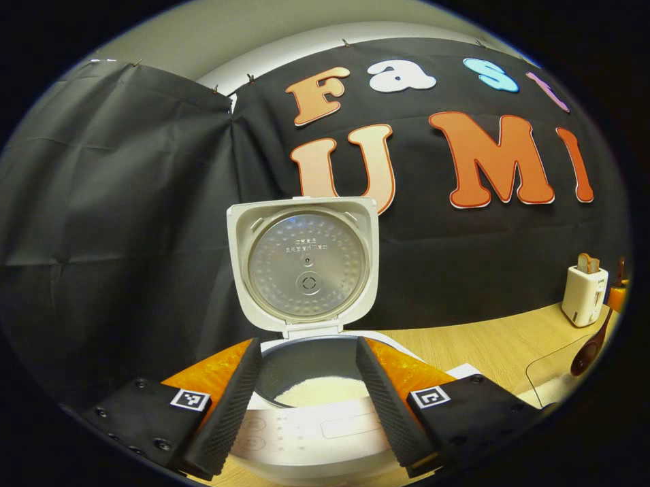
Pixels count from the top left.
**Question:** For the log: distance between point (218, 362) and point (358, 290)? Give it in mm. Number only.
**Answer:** 300

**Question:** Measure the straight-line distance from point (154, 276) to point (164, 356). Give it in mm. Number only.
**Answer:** 293

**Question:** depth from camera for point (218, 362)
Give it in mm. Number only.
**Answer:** 101

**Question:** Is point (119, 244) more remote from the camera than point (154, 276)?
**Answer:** No

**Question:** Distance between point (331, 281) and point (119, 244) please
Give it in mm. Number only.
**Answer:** 571

